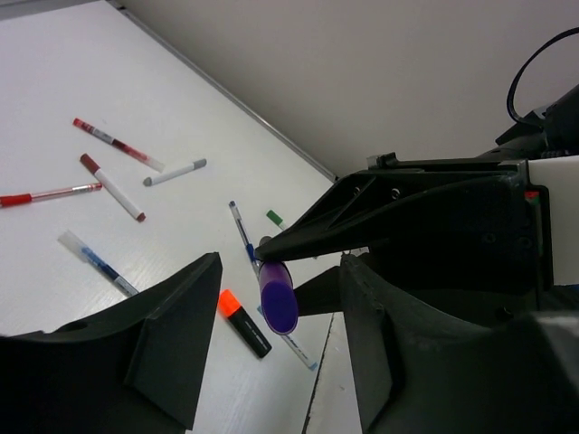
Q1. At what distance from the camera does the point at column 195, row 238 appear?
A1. About 52.9 cm

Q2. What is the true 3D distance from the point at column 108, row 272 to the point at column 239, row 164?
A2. About 32.4 cm

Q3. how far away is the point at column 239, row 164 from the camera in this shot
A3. About 67.5 cm

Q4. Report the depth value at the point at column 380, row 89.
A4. About 76.2 cm

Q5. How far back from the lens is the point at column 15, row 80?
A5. About 50.1 cm

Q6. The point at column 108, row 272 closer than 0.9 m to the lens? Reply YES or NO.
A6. YES

